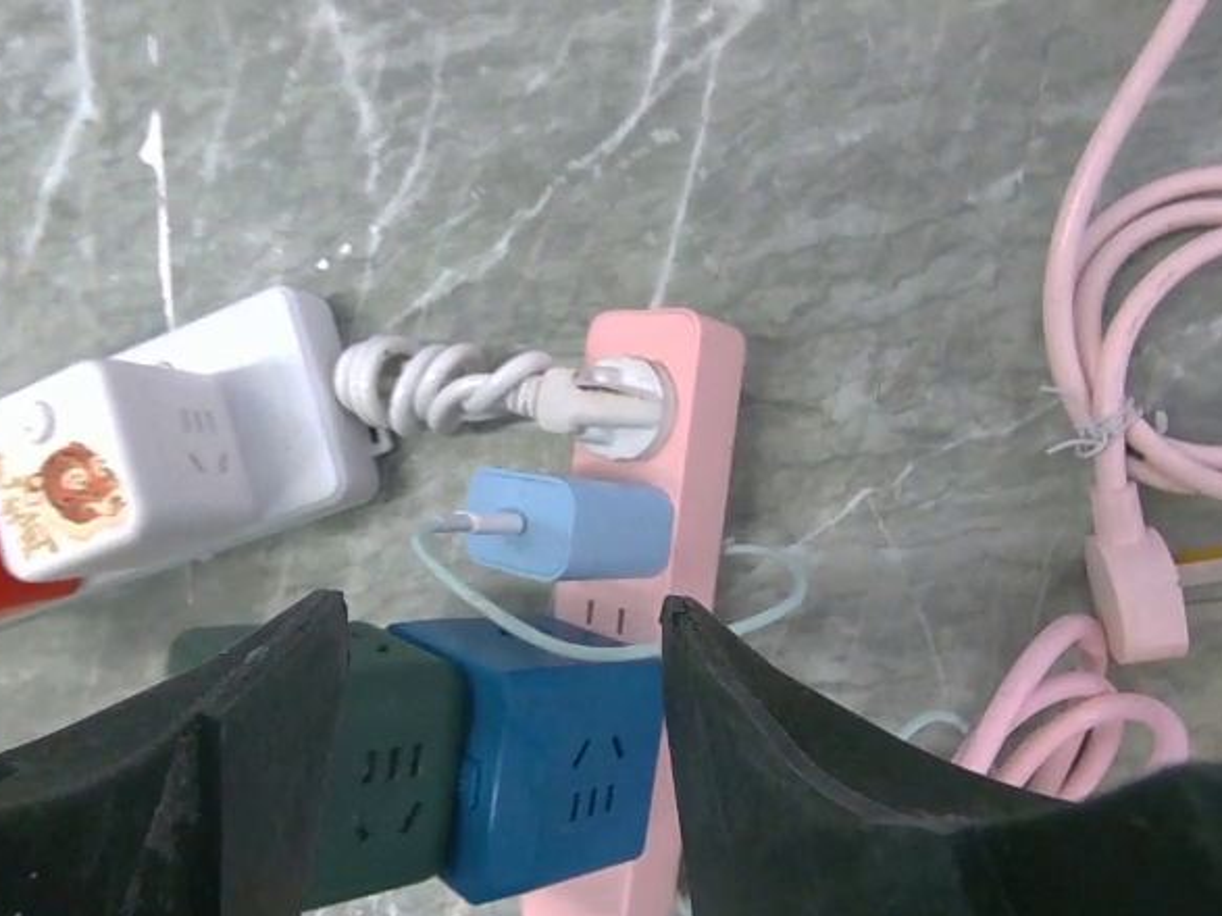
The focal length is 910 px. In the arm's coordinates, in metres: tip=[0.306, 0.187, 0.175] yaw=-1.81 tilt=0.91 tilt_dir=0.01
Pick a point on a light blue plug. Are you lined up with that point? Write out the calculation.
Light blue plug: at (594, 536)
Spot straight below the gripper: (640, 561)
Offset right in the picture ≈ -0.011 m
Offset up in the picture ≈ 0.008 m
Picture right, in the arm's axes = (cos(yaw), sin(yaw)) = (cos(-1.81), sin(-1.81)) = (-0.237, -0.972)
Picture up, in the arm's axes = (-sin(yaw), cos(yaw)) = (0.972, -0.237)
Move = offset right * picture right + offset up * picture up = -0.011 * (-0.237, -0.972) + 0.008 * (0.972, -0.237) = (0.010, 0.009) m
Goal = tip + move = (0.306, 0.187) + (0.010, 0.009) = (0.316, 0.196) m
Length of the move = sqrt(0.010^2 + 0.009^2) = 0.013 m
Lined up (within 0.02 m)? 0.013 < 0.02, so yes
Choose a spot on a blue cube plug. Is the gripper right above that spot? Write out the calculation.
Blue cube plug: at (565, 713)
Spot straight below the gripper: (640, 561)
Offset right in the picture ≈ -0.012 m
Offset up in the picture ≈ -0.035 m
Picture right, in the arm's axes = (cos(yaw), sin(yaw)) = (cos(-1.81), sin(-1.81)) = (-0.237, -0.972)
Picture up, in the arm's axes = (-sin(yaw), cos(yaw)) = (0.972, -0.237)
Move = offset right * picture right + offset up * picture up = -0.012 * (-0.237, -0.972) + (-0.035) * (0.972, -0.237) = (-0.031, 0.020) m
Goal = tip + move = (0.306, 0.187) + (-0.031, 0.020) = (0.275, 0.207) m
Length of the move = sqrt((-0.031)^2 + 0.020^2) = 0.037 m
Lined up (within 0.02 m)? 0.037 >= 0.02, so no
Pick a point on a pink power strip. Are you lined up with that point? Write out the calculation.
Pink power strip: at (600, 914)
Spot straight below the gripper: (640, 561)
Offset right in the picture ≈ -0.015 m
Offset up in the picture ≈ -0.107 m
Picture right, in the arm's axes = (cos(yaw), sin(yaw)) = (cos(-1.81), sin(-1.81)) = (-0.237, -0.972)
Picture up, in the arm's axes = (-sin(yaw), cos(yaw)) = (0.972, -0.237)
Move = offset right * picture right + offset up * picture up = -0.015 * (-0.237, -0.972) + (-0.107) * (0.972, -0.237) = (-0.100, 0.040) m
Goal = tip + move = (0.306, 0.187) + (-0.100, 0.040) = (0.206, 0.227) m
Length of the move = sqrt((-0.100)^2 + 0.040^2) = 0.108 m
Lined up (within 0.02 m)? 0.108 >= 0.02, so no
